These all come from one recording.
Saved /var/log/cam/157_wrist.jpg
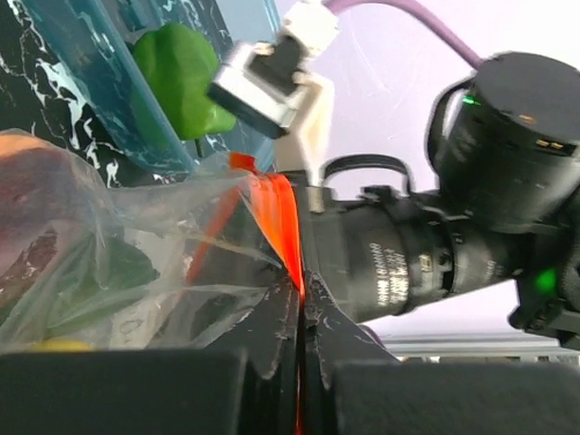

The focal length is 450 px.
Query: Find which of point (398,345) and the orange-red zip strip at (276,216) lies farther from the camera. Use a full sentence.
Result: In this photo, of point (398,345) and the orange-red zip strip at (276,216), the more distant one is point (398,345).
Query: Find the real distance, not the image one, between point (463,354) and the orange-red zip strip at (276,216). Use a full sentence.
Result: The distance separating point (463,354) and the orange-red zip strip at (276,216) is roughly 802 mm.
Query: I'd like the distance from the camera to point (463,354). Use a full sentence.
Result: The range from the camera to point (463,354) is 826 mm.
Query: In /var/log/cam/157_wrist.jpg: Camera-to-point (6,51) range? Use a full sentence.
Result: From where the picture was taken, point (6,51) is about 271 mm away.
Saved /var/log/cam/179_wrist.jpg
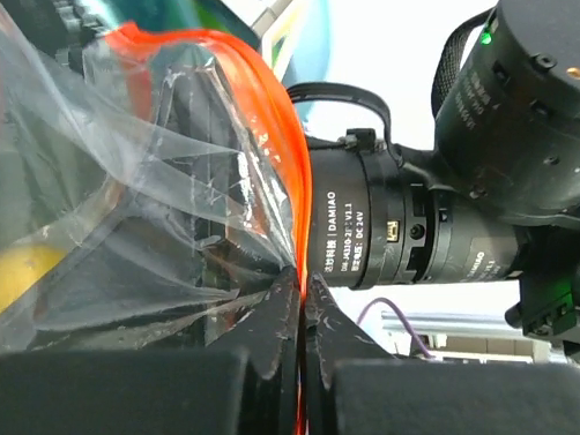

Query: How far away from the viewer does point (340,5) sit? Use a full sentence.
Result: From the lens, point (340,5) is about 546 mm away.
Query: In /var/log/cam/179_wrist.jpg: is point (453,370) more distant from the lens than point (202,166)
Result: nope
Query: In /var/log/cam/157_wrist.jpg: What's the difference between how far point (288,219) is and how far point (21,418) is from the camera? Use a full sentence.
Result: Compared with point (21,418), point (288,219) is farther from the lens by 110 mm.
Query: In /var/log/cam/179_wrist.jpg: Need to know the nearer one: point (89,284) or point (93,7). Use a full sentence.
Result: Comparing point (89,284) with point (93,7), the nearer to the camera is point (89,284).
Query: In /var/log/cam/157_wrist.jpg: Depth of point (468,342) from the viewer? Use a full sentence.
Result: Point (468,342) lies at roughly 825 mm from the camera.
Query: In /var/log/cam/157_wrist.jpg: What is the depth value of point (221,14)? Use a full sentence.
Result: The depth at point (221,14) is 511 mm.
